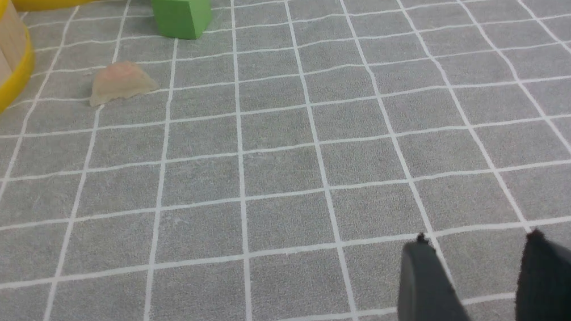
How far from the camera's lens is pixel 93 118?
36.2cm

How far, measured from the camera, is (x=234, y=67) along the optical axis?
1.309ft

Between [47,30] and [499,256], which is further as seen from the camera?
[47,30]

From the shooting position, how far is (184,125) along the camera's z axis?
1.154 ft

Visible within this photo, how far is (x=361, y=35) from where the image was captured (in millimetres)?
422

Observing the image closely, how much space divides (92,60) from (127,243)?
19.5cm

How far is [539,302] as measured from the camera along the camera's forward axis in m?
0.099

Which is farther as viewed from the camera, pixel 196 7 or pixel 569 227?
pixel 196 7

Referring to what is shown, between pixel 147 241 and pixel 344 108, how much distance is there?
6.28 inches

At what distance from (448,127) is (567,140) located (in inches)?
2.74

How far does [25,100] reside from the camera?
0.379m

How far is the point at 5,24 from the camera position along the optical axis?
0.377 meters

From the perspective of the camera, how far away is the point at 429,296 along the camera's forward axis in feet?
0.295

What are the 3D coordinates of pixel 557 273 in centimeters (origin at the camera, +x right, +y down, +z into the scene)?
(4.9, 2.0, 9.5)

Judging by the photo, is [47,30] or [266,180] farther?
[47,30]

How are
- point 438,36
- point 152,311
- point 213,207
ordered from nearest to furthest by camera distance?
point 152,311
point 213,207
point 438,36

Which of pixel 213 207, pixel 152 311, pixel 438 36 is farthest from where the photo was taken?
pixel 438 36

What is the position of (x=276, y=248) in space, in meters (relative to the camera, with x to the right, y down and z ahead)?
(-0.005, 0.047, 0.274)

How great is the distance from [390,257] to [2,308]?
0.648 ft

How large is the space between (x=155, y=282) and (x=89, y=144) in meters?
0.126

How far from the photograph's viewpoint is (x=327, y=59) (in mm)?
400

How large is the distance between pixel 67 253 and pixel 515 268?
23.3cm

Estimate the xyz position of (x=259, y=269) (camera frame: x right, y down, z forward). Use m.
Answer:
(-0.014, 0.056, 0.265)
